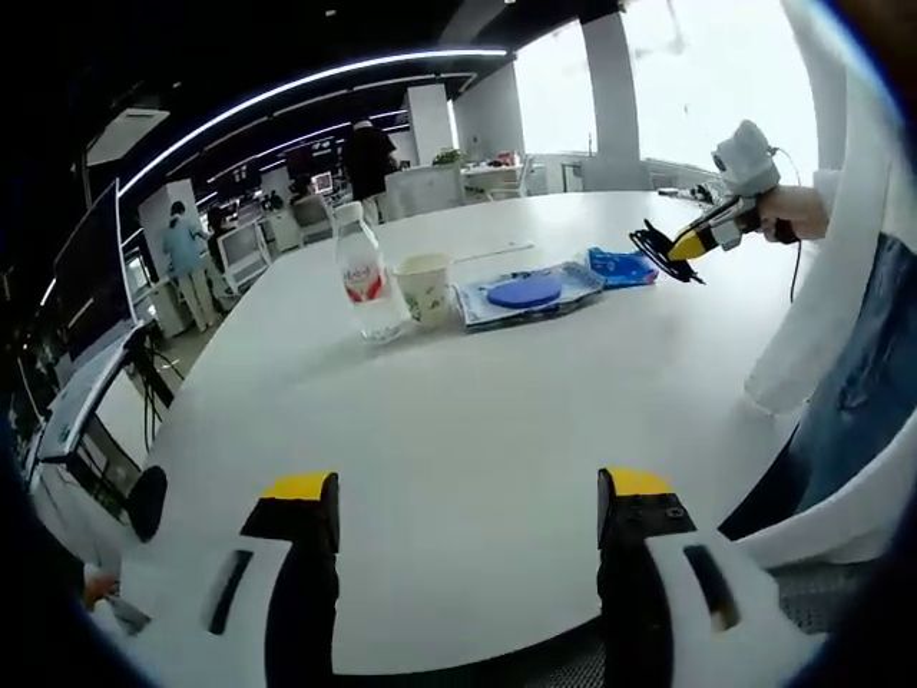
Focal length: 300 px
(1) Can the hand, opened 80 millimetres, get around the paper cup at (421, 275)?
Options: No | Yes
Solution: Yes
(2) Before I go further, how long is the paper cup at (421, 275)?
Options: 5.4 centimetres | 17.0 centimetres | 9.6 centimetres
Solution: 9.6 centimetres
